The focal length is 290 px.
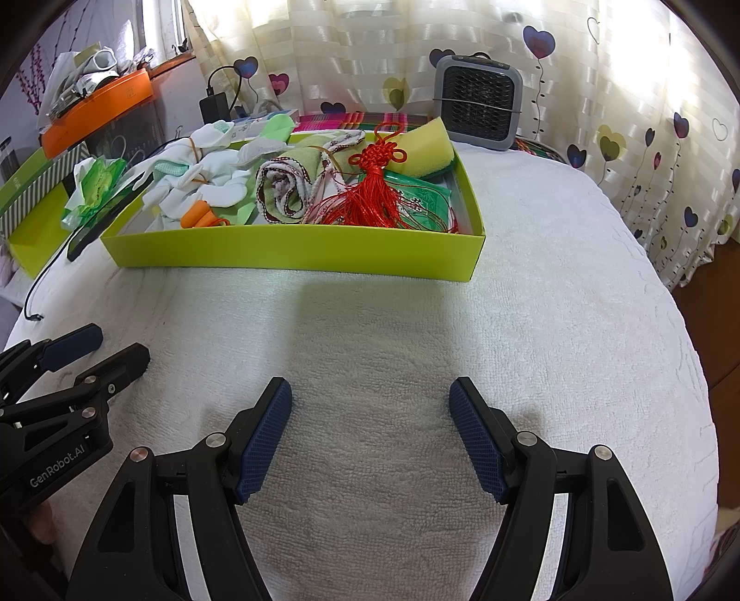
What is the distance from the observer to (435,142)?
0.580 ft

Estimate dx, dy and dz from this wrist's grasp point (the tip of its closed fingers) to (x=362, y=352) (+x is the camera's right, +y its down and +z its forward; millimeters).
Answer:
(-3, -17, 1)

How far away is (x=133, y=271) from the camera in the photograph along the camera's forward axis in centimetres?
17.2

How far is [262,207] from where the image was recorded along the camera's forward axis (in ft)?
0.542

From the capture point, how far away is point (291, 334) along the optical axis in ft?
0.449

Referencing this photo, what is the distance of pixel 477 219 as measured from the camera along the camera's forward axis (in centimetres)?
13.9

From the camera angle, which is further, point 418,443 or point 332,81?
point 332,81

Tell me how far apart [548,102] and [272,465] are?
616 millimetres

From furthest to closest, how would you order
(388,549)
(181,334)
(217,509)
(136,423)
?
1. (181,334)
2. (136,423)
3. (388,549)
4. (217,509)

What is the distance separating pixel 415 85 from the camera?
367 millimetres

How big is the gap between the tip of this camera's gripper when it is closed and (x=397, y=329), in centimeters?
3.1

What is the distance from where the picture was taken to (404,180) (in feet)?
0.618

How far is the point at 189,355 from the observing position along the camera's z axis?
13.0 centimetres

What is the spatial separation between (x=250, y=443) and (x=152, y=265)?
17.5cm

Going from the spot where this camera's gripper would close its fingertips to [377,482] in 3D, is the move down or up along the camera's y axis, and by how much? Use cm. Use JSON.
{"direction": "down", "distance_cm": 3.0}

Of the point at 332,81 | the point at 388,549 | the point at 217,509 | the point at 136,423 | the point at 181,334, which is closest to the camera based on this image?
the point at 217,509

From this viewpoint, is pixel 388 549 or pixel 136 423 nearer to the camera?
pixel 388 549

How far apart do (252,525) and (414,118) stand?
1.805ft

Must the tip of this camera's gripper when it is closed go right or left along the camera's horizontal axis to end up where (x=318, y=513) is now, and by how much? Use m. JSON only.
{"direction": "left", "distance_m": 0.020}

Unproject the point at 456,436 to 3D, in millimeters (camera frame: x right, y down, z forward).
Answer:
(37, 52, 105)

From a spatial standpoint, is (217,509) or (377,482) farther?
(377,482)

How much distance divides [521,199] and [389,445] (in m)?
0.235

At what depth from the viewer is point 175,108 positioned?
40.9 cm

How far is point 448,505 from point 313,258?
13.5 centimetres

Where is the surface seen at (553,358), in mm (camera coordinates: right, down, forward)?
(97, 25, 124)

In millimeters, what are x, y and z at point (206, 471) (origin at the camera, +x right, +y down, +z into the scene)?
(-41, 42, 56)

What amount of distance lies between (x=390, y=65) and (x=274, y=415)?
52.5 cm
